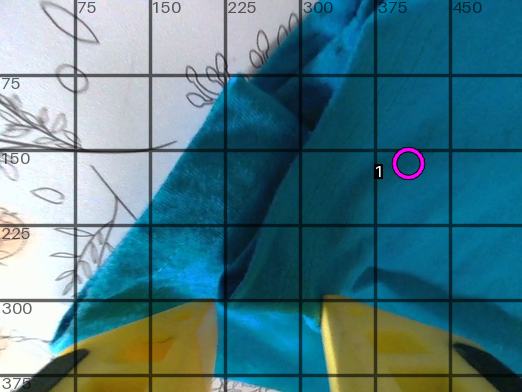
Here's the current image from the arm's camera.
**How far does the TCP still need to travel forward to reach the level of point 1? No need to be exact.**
2 centimetres

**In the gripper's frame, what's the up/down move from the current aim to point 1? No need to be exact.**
4 centimetres up

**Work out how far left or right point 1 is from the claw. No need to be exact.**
4 centimetres to the right

